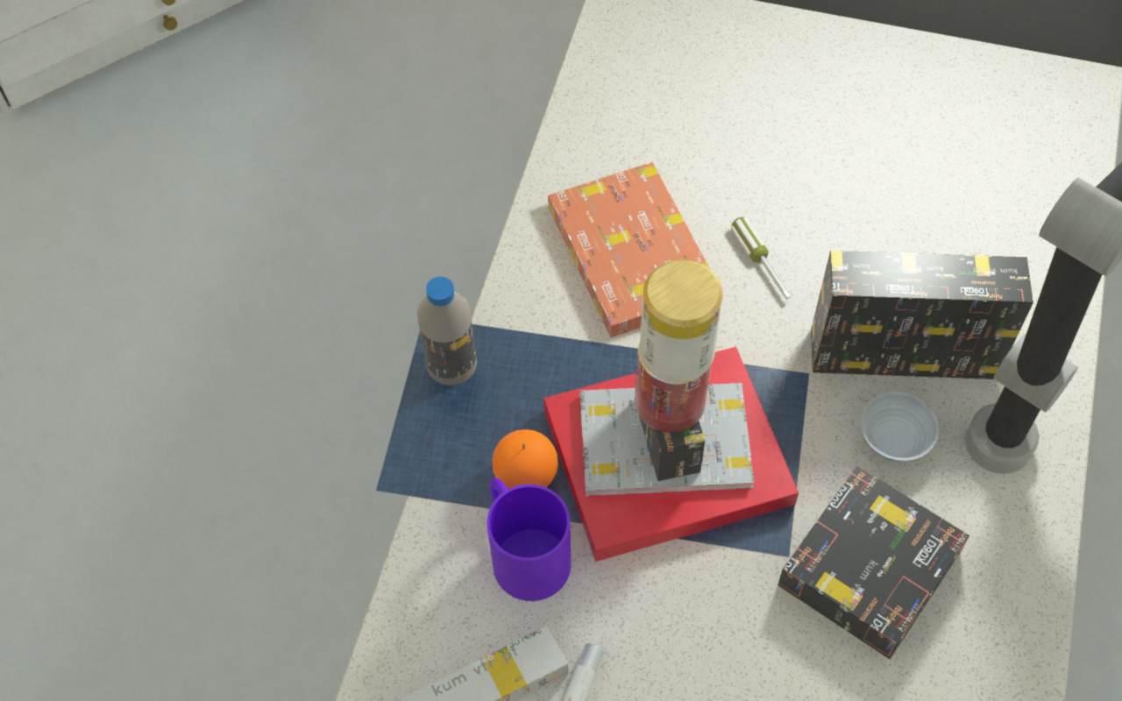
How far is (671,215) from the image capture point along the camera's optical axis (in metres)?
1.782

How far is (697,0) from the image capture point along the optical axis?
6.577 ft

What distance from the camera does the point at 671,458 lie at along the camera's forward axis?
1537 millimetres

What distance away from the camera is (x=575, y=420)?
163.3 cm

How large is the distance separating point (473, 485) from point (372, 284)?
3.336 feet

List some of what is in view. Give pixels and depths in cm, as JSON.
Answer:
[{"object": "box", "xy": [621, 238], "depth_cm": 176.5}]

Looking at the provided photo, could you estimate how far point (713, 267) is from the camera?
177.4cm

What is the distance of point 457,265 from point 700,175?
2.740ft

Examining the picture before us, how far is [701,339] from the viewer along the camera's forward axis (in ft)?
4.472

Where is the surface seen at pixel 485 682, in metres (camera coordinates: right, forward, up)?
(-0.077, 1.475, -0.335)

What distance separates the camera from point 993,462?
5.261 ft

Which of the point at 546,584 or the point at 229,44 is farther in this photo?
the point at 229,44

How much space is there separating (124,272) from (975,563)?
64.63 inches

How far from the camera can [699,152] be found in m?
1.867

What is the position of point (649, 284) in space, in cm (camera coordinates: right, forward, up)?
(8.2, 135.5, 6.1)

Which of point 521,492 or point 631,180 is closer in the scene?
point 521,492

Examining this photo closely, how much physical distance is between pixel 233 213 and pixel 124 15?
42.7 cm

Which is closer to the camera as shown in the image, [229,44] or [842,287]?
[842,287]
